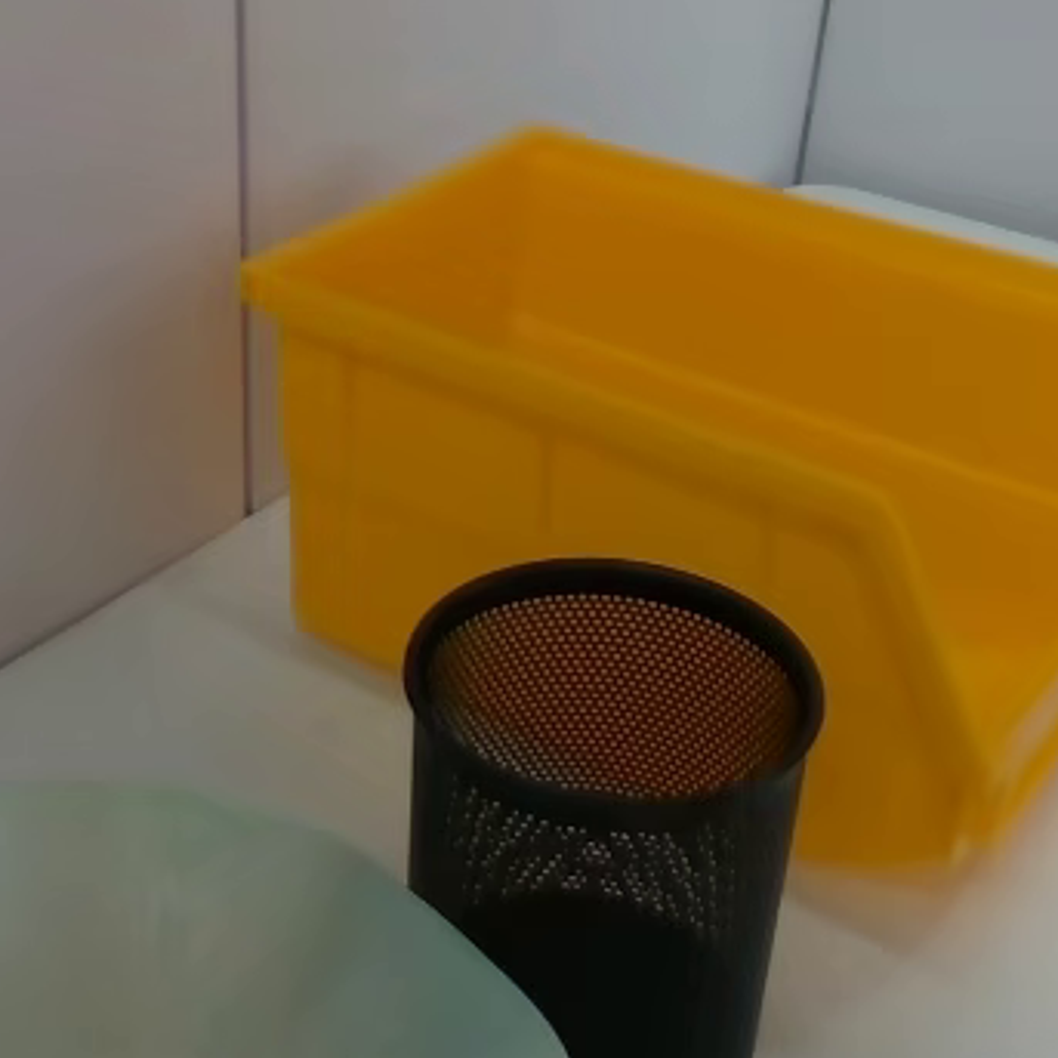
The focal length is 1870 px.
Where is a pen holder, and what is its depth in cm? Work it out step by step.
Location: (612, 831)
Opposite edges: (408, 866), (785, 866)
Apparent size = 785 - 408 = 377 px
True size ≈ 7.5 cm
Distance from the camera = focal length × true size / apparent size = 1870 × 7.5 / 377 = 37.2 cm
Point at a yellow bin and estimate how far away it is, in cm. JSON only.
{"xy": [729, 461], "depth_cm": 41.7}
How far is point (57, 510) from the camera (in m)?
0.54
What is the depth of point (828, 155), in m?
0.88
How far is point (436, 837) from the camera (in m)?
0.37
